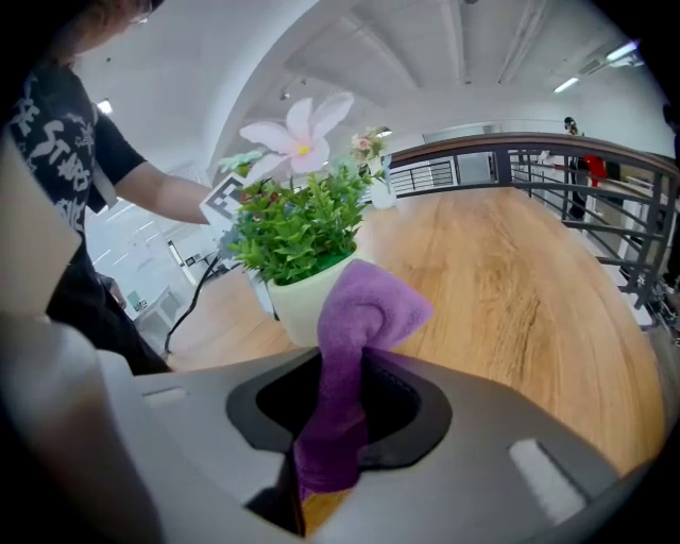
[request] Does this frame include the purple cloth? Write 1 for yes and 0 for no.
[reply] 1
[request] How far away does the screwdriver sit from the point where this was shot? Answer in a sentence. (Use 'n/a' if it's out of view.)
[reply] n/a
